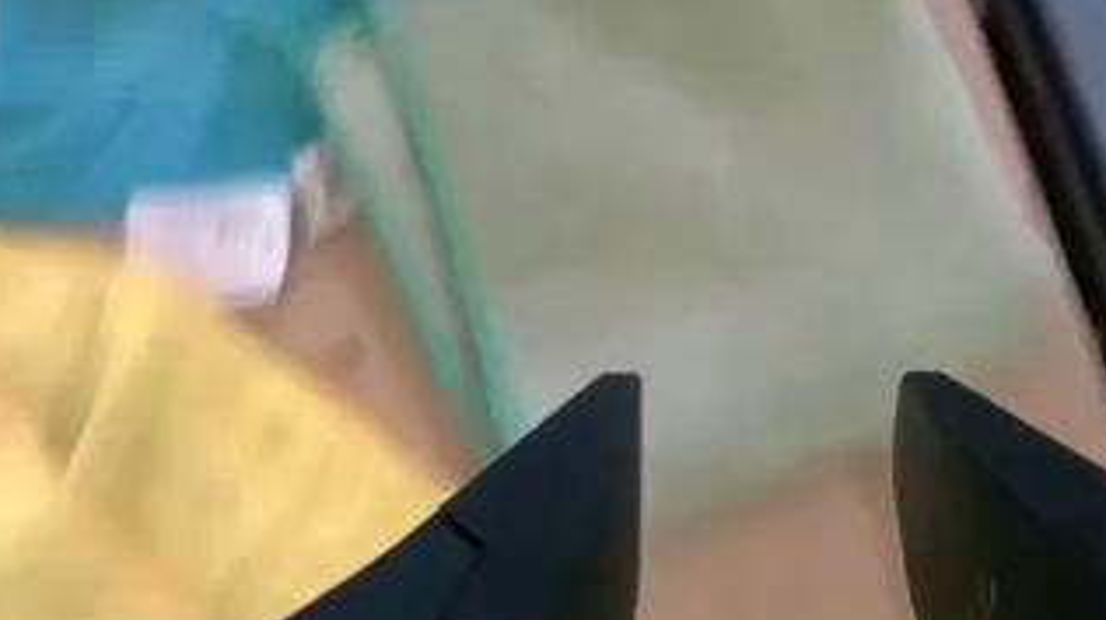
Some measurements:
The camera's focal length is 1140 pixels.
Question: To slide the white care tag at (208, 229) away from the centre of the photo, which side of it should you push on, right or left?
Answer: right

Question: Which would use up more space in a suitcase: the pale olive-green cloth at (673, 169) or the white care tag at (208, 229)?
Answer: the pale olive-green cloth

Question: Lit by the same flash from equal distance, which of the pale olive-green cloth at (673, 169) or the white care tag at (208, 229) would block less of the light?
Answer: the white care tag

